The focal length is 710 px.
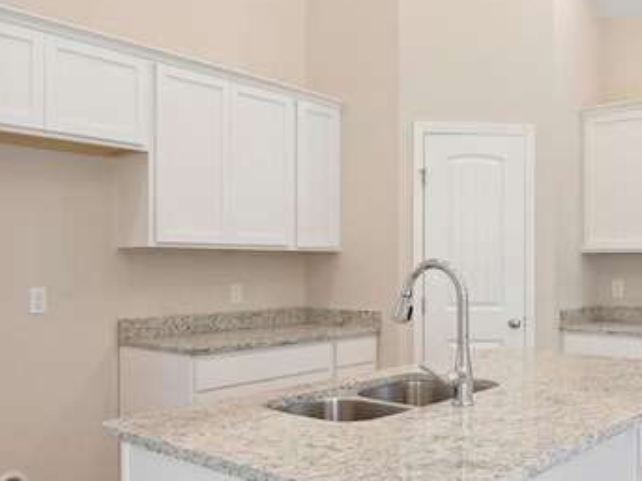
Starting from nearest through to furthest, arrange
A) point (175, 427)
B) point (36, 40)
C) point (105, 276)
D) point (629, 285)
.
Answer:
1. point (175, 427)
2. point (36, 40)
3. point (105, 276)
4. point (629, 285)

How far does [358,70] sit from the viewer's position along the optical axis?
14.9ft

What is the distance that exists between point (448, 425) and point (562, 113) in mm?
3228

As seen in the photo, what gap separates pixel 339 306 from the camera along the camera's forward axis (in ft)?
15.0

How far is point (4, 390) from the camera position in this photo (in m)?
3.35

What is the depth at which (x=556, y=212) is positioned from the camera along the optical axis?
4.26 meters

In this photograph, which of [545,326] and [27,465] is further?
[545,326]

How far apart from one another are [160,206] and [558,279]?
7.83 ft

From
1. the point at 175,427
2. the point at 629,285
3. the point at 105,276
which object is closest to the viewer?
the point at 175,427

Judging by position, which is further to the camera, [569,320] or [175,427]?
[569,320]

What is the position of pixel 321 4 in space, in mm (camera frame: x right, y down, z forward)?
(14, -1555, 4758)

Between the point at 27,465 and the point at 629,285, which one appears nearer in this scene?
the point at 27,465

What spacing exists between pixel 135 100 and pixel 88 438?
5.51 ft

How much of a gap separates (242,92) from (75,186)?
39.8 inches

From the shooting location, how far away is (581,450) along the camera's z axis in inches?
56.7

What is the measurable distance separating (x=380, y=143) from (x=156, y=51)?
1472mm

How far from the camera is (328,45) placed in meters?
4.70

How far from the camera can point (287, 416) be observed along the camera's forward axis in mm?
1741

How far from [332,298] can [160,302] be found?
1154 millimetres

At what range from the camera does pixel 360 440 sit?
4.91 ft

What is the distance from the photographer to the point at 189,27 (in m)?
4.15

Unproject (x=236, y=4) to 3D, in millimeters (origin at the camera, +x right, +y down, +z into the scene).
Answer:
(-491, -1416, 4395)

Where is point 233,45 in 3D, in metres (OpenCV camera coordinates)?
(-0.51, -1.16, 4.37)
